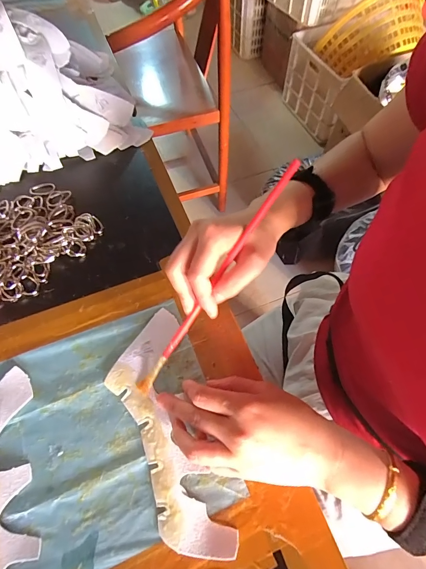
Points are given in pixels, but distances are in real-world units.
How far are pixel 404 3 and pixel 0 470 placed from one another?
192.3 centimetres

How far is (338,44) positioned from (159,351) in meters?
1.616

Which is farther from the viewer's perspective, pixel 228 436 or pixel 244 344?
pixel 244 344

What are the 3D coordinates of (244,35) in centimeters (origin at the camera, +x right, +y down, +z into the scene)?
(17.6, -140.1, 178.4)

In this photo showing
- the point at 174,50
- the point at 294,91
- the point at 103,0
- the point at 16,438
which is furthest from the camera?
the point at 103,0

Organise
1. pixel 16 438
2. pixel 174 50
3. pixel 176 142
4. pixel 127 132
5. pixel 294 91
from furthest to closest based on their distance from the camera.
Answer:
pixel 294 91, pixel 176 142, pixel 174 50, pixel 127 132, pixel 16 438

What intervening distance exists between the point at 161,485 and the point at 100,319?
0.574 feet

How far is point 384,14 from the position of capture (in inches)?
50.47

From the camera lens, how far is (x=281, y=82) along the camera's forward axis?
5.832 feet

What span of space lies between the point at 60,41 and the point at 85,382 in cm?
46.6

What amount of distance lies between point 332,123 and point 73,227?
1468mm

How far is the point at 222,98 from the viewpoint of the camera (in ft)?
3.074

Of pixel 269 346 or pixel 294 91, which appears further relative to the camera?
pixel 294 91

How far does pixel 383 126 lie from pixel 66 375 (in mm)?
430

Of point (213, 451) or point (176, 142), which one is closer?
point (213, 451)

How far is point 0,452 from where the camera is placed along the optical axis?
29.0cm

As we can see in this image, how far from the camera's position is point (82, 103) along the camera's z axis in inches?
17.66

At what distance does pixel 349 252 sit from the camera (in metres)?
0.940

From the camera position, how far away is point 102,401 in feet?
1.025

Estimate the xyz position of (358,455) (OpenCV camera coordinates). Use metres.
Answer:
(0.119, 0.139, 0.258)

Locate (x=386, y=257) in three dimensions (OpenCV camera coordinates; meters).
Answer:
(0.133, -0.021, 0.242)

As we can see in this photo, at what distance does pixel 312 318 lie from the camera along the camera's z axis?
18.76 inches

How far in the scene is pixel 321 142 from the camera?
155.2cm
